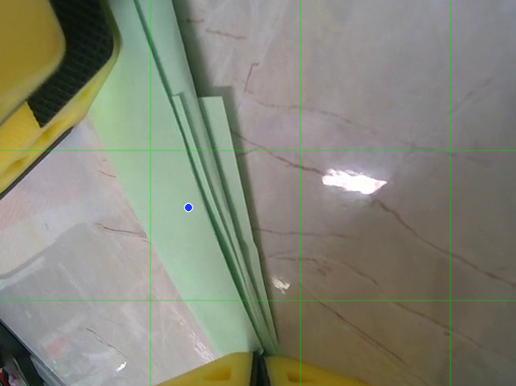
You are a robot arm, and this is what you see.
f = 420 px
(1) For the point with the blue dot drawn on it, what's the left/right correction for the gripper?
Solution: left by 1.5 centimeters
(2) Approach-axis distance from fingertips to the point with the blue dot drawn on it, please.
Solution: 0.7 centimeters
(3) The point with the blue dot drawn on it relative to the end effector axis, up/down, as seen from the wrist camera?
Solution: up by 3.8 centimeters
